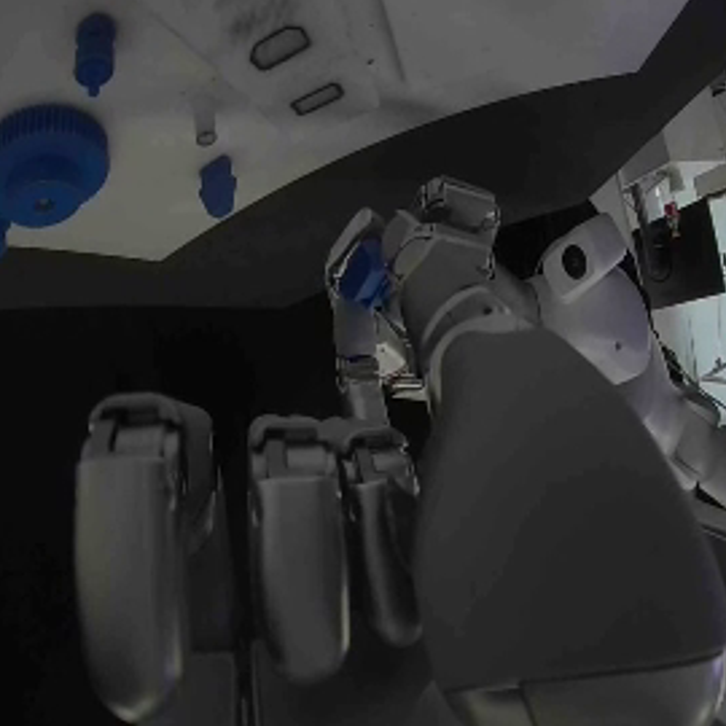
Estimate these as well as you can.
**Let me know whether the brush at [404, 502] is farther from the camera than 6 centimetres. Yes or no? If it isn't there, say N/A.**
N/A

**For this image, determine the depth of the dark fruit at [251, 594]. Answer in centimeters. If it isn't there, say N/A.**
N/A

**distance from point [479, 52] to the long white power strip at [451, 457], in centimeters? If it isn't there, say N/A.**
N/A

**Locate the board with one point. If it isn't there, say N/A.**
[471, 36]

